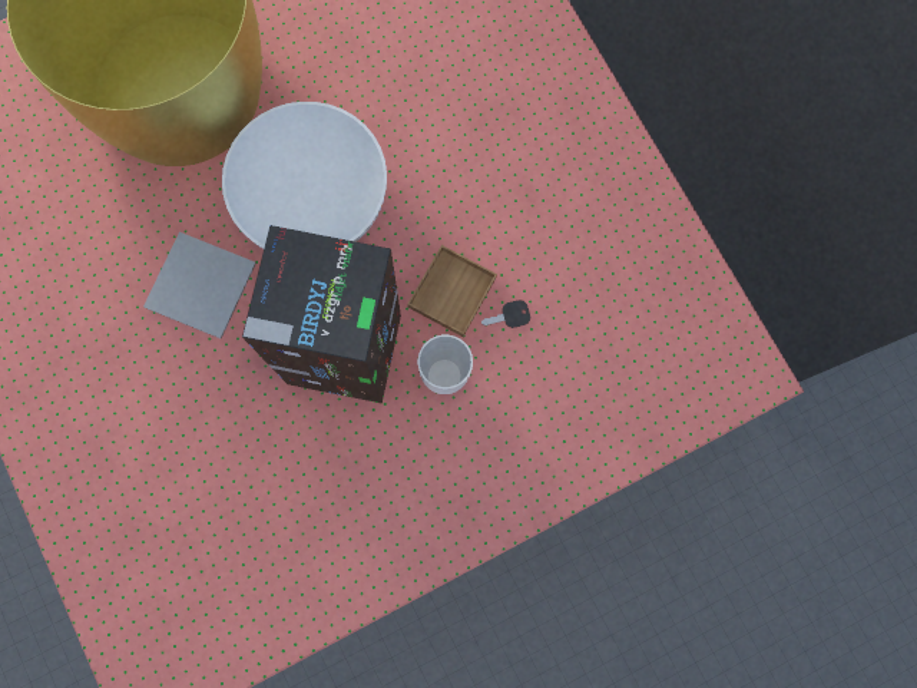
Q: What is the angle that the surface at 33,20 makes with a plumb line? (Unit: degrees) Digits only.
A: 2
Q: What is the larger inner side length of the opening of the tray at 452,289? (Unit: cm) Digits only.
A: 6.7
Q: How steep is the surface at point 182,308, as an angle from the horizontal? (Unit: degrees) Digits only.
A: 0
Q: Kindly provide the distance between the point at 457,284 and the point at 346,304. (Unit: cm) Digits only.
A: 25.6
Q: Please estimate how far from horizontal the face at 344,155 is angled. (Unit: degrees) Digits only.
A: 45
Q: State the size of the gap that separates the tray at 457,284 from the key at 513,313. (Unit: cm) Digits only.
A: 0.8
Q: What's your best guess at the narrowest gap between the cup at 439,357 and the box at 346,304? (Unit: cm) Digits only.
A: 3.0
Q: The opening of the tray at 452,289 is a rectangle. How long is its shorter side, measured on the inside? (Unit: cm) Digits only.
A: 6.0
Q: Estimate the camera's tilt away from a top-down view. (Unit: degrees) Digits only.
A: 12
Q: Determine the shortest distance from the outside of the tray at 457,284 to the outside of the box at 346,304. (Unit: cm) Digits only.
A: 1.1
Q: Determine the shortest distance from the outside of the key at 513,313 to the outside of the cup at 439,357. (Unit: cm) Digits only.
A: 4.7
